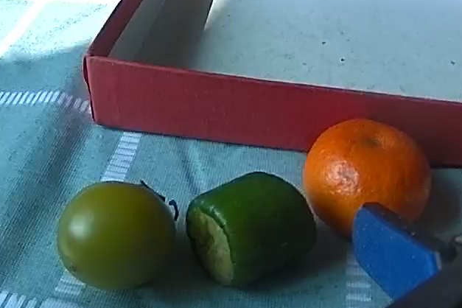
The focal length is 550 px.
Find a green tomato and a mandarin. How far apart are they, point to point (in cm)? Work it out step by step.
Green tomato: pixel (116, 244), depth ≈ 14.9 cm
Mandarin: pixel (368, 172), depth ≈ 16.7 cm
Gap in the image plane ≈ 8.0 cm
Depth gap = 16.7 − 14.9 = 1.8 cm
Distance = √(gap in the image plane² + depth gap²) = √(8.0² + 1.8²) = 8.2 cm
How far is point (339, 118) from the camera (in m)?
0.201
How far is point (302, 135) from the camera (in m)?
0.210
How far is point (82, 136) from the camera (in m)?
0.227
